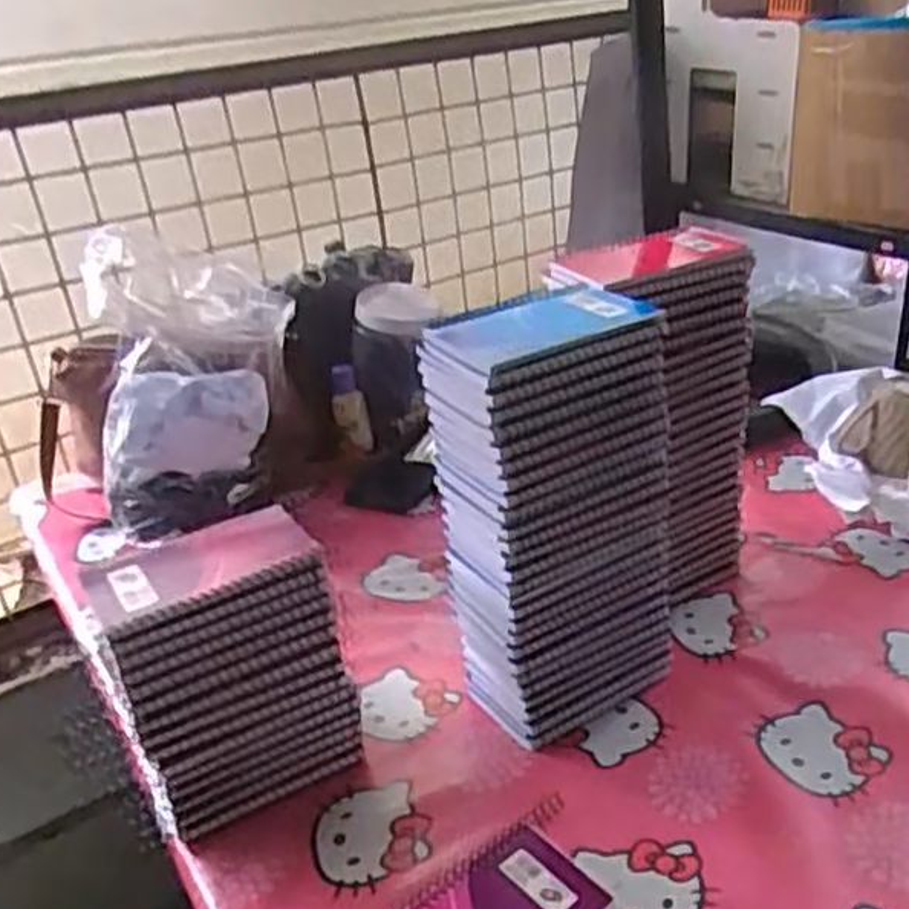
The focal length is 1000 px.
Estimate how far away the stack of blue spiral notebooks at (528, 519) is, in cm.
69.4
